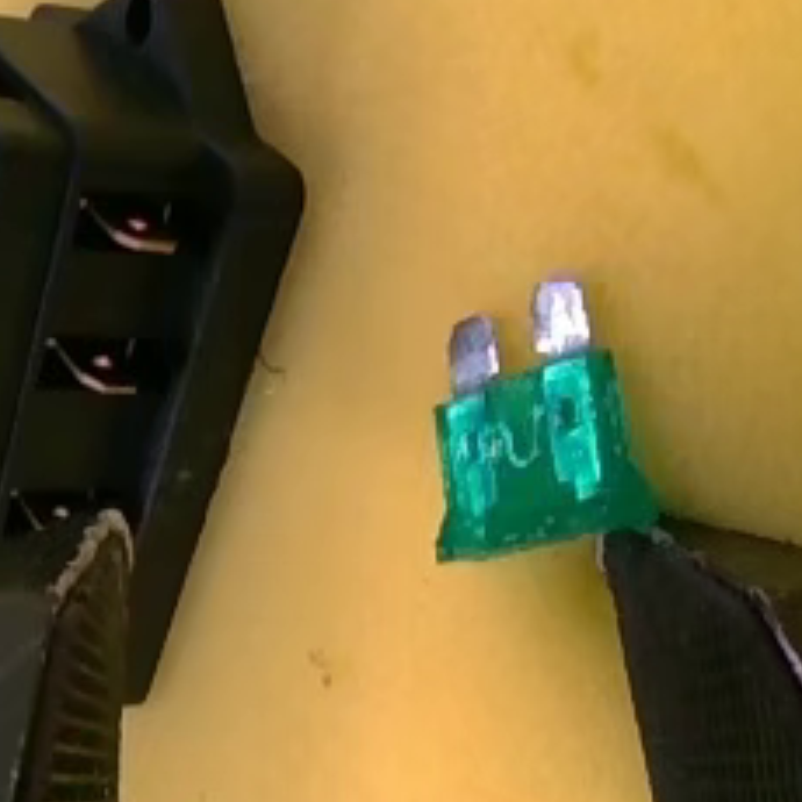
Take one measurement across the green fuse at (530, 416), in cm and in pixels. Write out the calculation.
Real size ~ 1.4 cm
Edges: (437, 433), (619, 400)
Size in pixels = sqrt((619 - 437)**2 + (433 - 400)**2) = 185 px
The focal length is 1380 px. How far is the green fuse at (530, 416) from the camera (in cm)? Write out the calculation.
Depth = focal length * real size / size in pixels = 1380 * 1.4 / 185 = 10.4 cm
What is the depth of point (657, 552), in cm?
8.8
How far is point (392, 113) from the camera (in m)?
0.115
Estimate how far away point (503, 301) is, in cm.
10.6
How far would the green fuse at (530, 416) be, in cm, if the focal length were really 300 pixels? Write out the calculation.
Depth = focal length * real size / size in pixels = 300 * 1.4 / 185 = 2.3 cm
